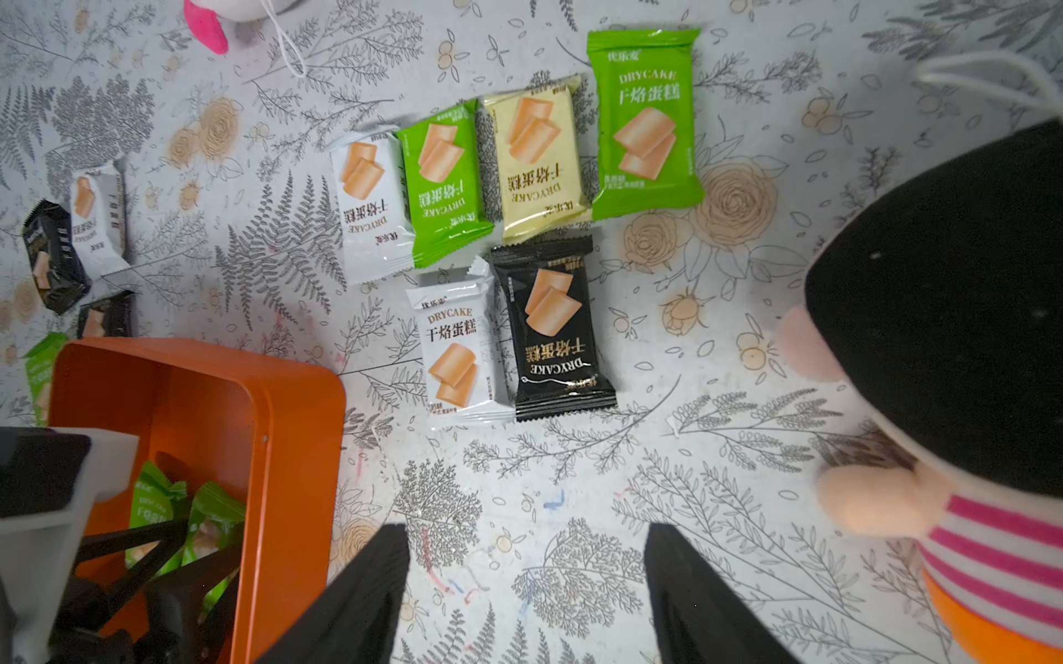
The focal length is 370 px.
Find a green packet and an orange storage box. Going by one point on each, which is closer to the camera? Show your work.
Green packet: at (640, 61), depth ~ 18.0 cm
Orange storage box: at (234, 418), depth ~ 27.2 cm
Comparison: 18.0 < 27.2
Closer to the camera: green packet
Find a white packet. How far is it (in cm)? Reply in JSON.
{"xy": [452, 307], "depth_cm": 20.9}
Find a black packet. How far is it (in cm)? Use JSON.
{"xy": [562, 383], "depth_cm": 19.1}
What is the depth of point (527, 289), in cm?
19.4
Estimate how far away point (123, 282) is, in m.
0.317
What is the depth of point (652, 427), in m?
0.192
